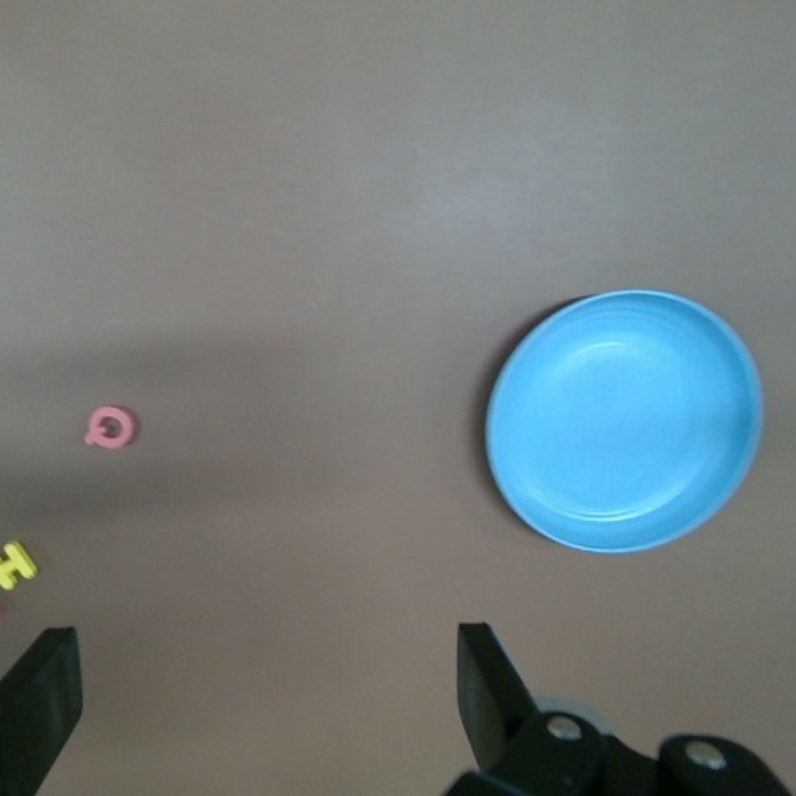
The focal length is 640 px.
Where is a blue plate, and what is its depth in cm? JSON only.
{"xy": [624, 423], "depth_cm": 48.2}
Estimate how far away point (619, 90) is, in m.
0.439
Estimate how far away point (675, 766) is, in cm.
9.4
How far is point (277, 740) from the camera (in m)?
0.549
